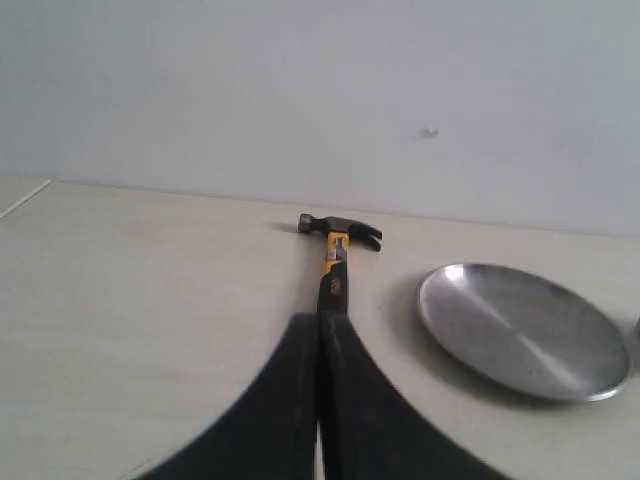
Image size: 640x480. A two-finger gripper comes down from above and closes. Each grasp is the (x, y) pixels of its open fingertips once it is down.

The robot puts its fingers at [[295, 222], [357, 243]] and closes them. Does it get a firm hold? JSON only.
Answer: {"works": true}

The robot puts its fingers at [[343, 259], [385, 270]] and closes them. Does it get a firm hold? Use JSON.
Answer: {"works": false, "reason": "finger_hits_object"}

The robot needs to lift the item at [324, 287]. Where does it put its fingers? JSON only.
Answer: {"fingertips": [[314, 258], [356, 269]]}

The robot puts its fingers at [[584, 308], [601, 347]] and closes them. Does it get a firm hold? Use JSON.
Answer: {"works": false, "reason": "finger_hits_object"}

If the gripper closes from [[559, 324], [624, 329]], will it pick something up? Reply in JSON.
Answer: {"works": true}

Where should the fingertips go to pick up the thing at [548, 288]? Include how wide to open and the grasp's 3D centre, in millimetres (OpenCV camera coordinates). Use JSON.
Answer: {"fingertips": [[407, 286], [450, 303]], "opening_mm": 47, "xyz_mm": [117, 81, 521]}

